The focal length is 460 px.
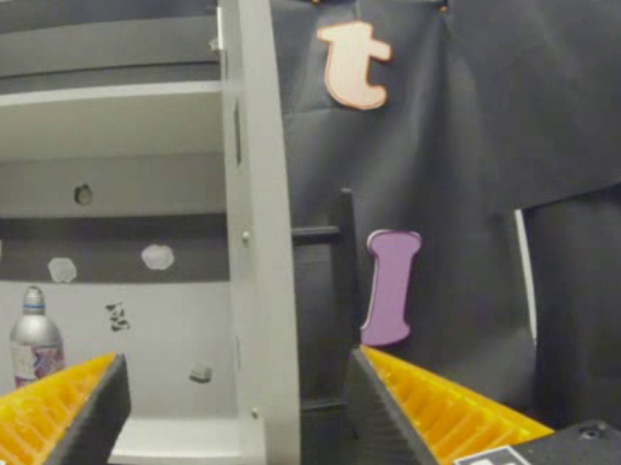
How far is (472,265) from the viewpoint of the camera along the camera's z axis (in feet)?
3.298

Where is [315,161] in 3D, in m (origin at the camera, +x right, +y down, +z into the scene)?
(0.012, -0.172, 0.959)

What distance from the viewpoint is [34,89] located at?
2.093ft

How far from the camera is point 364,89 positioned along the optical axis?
3.307ft

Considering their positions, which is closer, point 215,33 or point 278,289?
point 278,289

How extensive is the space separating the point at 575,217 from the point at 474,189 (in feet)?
0.958

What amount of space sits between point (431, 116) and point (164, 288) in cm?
74.7

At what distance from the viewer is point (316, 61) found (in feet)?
3.296

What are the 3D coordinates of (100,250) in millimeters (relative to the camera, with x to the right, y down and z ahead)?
(-335, 39, 672)

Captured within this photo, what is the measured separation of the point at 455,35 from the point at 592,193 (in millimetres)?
608

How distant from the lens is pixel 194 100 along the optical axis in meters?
0.467

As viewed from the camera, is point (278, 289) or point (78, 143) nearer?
point (278, 289)

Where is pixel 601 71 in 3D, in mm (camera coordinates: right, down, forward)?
(546, -299, 648)

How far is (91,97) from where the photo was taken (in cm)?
42.1

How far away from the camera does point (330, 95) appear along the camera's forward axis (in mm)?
991

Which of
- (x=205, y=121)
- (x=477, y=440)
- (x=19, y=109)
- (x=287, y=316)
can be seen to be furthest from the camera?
(x=205, y=121)

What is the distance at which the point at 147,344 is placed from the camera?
67.9 cm

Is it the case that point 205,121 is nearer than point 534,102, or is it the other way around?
point 205,121

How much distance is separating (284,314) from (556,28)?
35.22 inches

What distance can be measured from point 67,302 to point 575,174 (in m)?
0.938

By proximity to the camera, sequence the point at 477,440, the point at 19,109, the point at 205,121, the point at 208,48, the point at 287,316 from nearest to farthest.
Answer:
the point at 477,440 < the point at 287,316 < the point at 19,109 < the point at 205,121 < the point at 208,48

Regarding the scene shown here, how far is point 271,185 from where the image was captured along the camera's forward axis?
0.606 feet

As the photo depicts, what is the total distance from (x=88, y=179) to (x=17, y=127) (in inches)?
8.02
